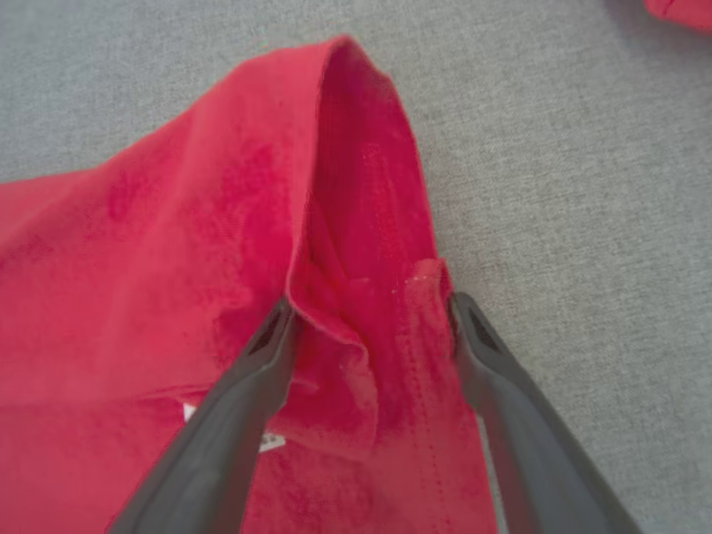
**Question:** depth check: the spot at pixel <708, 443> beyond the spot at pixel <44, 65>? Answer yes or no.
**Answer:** no

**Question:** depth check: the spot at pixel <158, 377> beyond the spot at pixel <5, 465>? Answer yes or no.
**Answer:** no

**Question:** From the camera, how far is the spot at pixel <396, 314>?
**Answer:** around 11.2 centimeters

